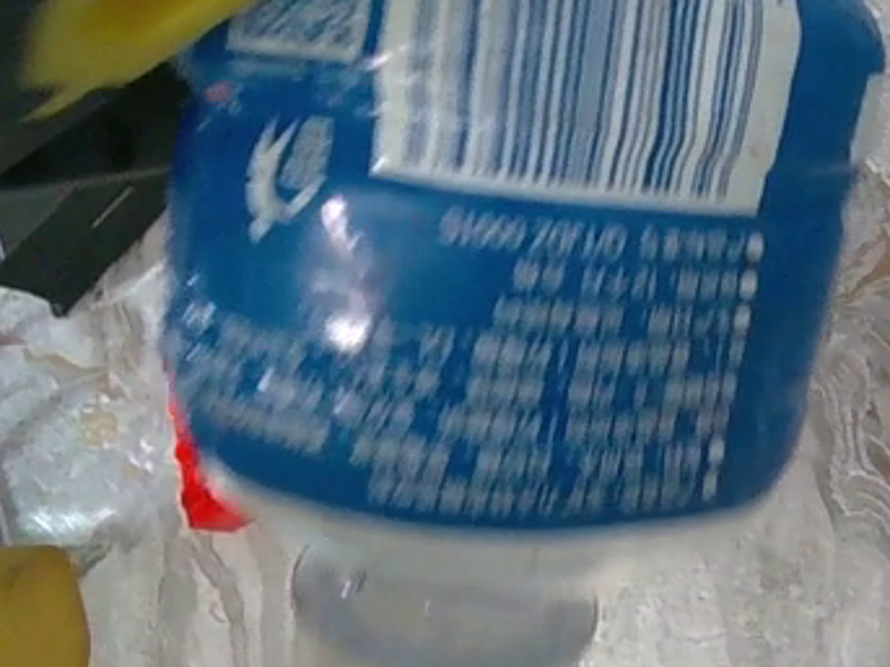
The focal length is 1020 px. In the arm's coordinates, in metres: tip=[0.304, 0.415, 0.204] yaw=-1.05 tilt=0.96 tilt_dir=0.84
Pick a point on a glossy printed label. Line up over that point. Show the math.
Glossy printed label: pixel (522, 258)
Spot straight below the gripper: (585, 589)
Error right in the image: about 0.016 m, ignoring height (the point only appears left of the landing spot because of the viewpoint)
Error up in the image: about 0.015 m
Image right, in the arm's axes = (cos(yaw), sin(yaw)) = (cos(-1.05), sin(-1.05)) = (0.498, -0.867)
Image up, in the arm's axes = (-sin(yaw), cos(yaw)) = (0.867, 0.498)
Move = error right * image right + error up * image up = 0.016 * (0.498, -0.867) + 0.015 * (0.867, 0.498) = (0.021, -0.006) m
Goal = tip + move = (0.304, 0.415) + (0.021, -0.006) = (0.325, 0.409) m
Distance to move = sqrt(0.021^2 + (-0.006)^2) = 0.022 m
Lined up before moving (within 0.02 m)? 0.022 >= 0.02, so no
